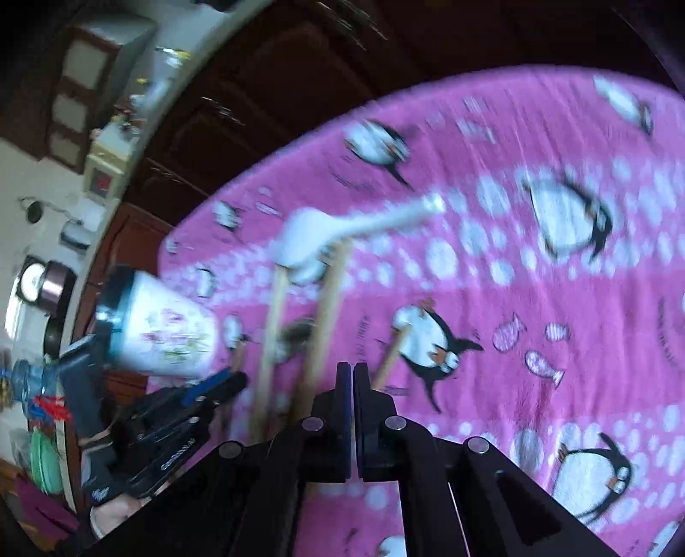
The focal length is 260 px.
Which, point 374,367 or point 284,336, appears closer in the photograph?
point 374,367

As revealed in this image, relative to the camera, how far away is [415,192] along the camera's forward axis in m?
0.159

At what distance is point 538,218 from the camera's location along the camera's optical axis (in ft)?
0.373

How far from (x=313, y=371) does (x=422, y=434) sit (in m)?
0.114

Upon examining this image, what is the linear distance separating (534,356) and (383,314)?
94mm

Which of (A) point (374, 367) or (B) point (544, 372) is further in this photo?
(A) point (374, 367)

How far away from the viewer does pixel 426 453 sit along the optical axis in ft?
0.200

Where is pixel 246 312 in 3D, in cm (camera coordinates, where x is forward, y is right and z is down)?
(24.9, -9.7, 0.8)

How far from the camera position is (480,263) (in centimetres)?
13.5

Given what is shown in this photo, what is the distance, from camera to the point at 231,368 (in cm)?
23.8

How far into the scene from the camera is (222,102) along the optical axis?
1.639ft

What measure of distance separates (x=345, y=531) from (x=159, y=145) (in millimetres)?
1050

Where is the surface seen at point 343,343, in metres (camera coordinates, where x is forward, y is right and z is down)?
(0.175, -0.001, 0.026)

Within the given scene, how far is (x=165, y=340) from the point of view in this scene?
0.221 meters

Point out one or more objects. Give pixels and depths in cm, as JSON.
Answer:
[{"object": "pink penguin towel", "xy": [557, 364], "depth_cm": 9.7}]

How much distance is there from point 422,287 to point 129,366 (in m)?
0.282

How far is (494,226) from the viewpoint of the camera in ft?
0.430

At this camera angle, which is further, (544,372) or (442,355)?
(442,355)
